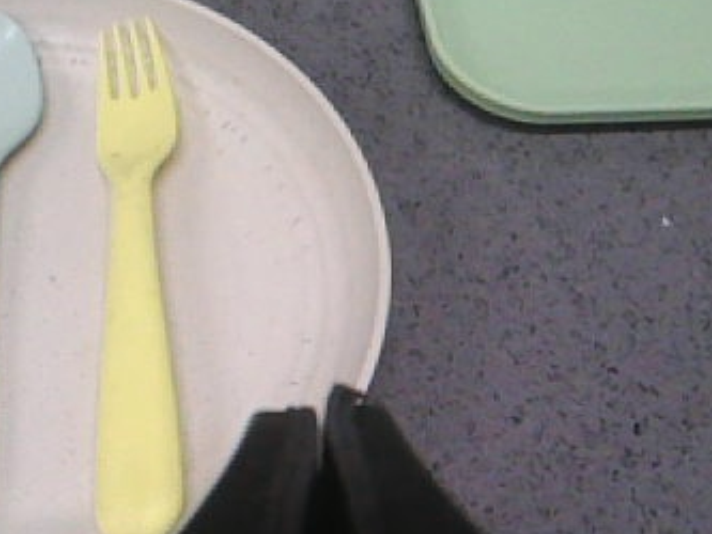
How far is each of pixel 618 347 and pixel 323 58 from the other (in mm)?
133

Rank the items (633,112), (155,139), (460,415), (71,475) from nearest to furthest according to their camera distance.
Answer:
(71,475), (460,415), (155,139), (633,112)

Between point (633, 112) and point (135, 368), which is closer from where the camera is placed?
point (135, 368)

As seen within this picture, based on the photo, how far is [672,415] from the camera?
293 mm

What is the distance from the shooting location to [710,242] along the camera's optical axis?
1.072ft

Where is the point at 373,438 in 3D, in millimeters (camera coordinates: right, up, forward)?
(2, -18, 108)

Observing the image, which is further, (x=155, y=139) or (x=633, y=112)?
(x=633, y=112)

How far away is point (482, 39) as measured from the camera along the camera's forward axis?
0.355 meters

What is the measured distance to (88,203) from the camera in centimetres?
30.2

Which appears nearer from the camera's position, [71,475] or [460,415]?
[71,475]

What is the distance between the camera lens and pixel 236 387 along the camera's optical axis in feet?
0.908

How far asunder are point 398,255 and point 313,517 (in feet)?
0.680

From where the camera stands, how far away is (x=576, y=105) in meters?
0.333

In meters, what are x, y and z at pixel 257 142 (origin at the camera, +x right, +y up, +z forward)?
(-0.030, 0.038, 0.314)

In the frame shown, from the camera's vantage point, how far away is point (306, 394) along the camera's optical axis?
10.67 inches

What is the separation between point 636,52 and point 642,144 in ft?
0.125

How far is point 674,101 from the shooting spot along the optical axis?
0.339 metres

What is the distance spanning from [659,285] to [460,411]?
7.7 centimetres

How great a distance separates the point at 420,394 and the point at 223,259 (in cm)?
6.7

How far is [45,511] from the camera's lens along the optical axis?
0.254 m

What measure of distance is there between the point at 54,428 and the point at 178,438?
34mm

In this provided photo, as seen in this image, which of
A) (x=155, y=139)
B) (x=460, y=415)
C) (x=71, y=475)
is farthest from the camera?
(x=155, y=139)

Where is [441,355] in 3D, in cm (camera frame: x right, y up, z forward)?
(2.4, -2.5, 29.3)
